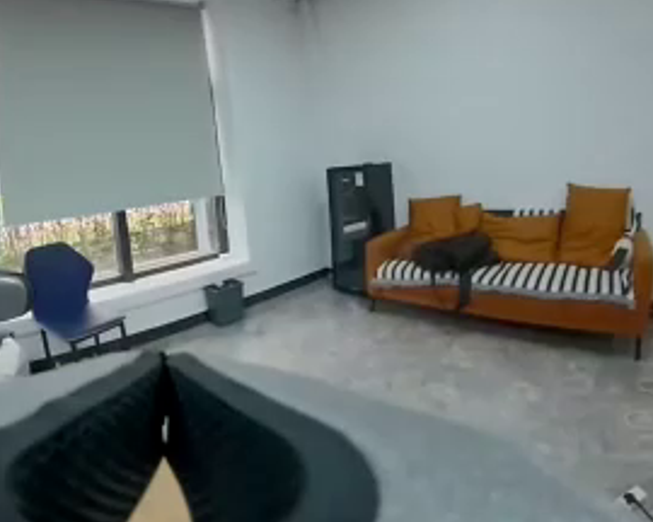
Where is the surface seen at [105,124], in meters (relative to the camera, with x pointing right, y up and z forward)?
(-1.458, 0.916, 2.040)

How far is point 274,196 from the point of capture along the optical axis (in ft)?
10.408

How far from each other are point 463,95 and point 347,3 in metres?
1.337

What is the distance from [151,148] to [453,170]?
7.630 ft

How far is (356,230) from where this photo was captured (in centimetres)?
315.9

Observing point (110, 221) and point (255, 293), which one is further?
point (255, 293)

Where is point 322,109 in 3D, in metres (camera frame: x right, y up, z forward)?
(0.032, 1.418, 3.425)

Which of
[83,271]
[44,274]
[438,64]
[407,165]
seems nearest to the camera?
[44,274]

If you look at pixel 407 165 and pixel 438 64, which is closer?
pixel 438 64

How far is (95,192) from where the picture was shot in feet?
6.826

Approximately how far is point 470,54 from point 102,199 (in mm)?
2889

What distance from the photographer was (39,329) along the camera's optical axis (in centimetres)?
176.3

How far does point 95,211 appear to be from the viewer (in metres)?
2.103

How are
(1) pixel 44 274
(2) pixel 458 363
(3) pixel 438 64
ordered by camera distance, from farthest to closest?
1. (3) pixel 438 64
2. (2) pixel 458 363
3. (1) pixel 44 274

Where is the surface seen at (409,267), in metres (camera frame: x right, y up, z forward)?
(0.562, -0.046, 2.681)

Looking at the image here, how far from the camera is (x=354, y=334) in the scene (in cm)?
260.6

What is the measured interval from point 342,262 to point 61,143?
7.996 ft

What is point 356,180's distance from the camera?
3.032 meters

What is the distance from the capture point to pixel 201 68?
257.5cm

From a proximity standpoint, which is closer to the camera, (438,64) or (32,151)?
(32,151)

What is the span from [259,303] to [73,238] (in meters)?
1.629

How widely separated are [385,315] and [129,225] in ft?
6.628

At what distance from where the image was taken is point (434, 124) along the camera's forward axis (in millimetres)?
2928
